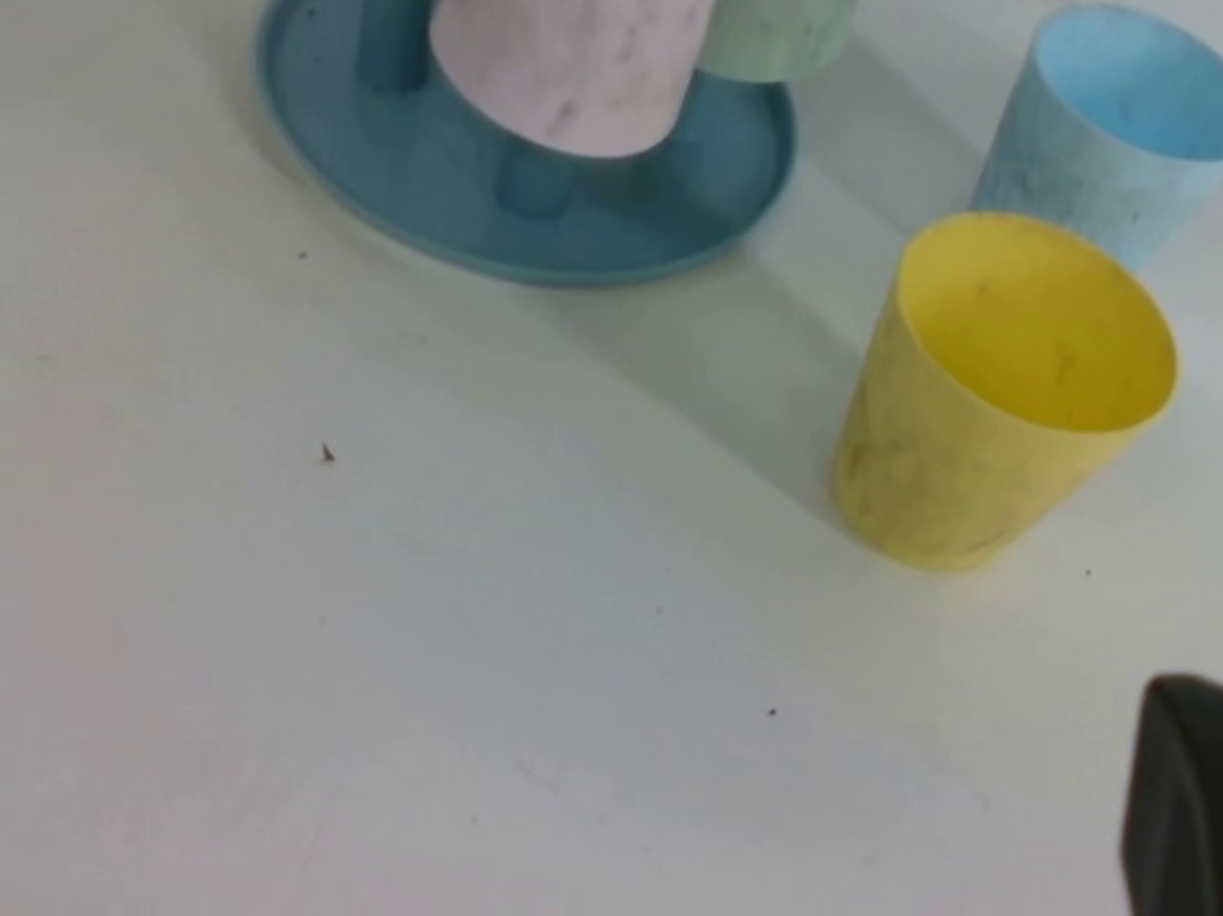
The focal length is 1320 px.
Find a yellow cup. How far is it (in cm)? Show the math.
Position in the image: (1023, 358)
Endpoints: (946, 568), (1071, 235)
Size in the image = √((1071 − 946)² + (568 − 235)²) = 356 px
Actual size ≈ 10.0 cm
Depth = focal length × actual size ÷ size in the image = 1320 × 10.0 ÷ 356 = 37.1 cm
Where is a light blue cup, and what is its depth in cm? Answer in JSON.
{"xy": [1107, 164], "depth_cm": 40.5}
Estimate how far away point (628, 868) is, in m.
0.315
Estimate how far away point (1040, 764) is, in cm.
36.0
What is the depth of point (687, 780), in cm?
33.2
